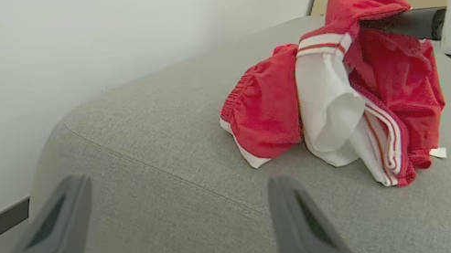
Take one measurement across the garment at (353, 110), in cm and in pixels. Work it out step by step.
Actual size ≈ 18.9 cm
Edge pixels: (292, 45), (414, 175)
Size in the image = sqrt((414 - 292)^2 + (175 - 45)^2) = 178 px
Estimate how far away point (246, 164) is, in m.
0.48
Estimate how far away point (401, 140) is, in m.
0.45
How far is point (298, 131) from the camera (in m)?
0.45
